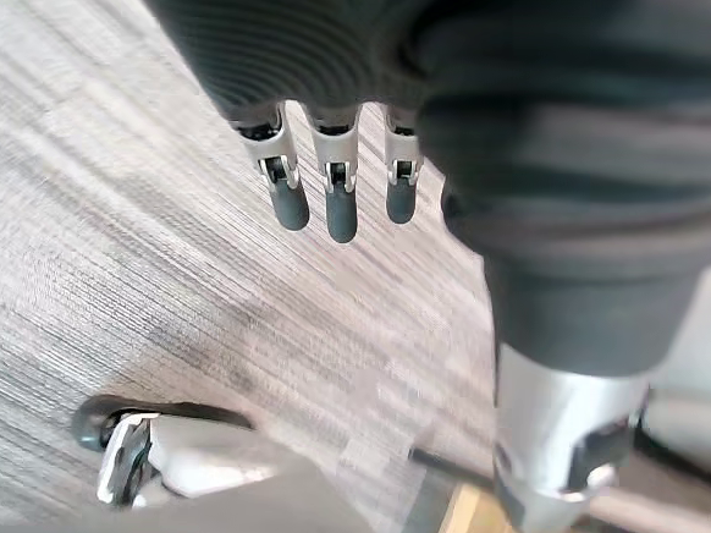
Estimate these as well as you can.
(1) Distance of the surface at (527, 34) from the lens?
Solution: About 45 millimeters
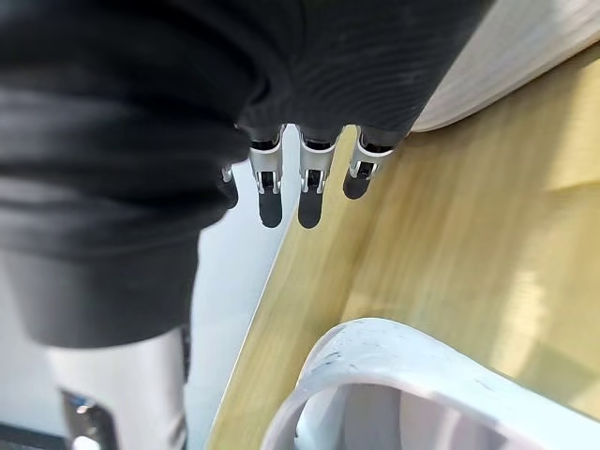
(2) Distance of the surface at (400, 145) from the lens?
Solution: About 234 millimeters
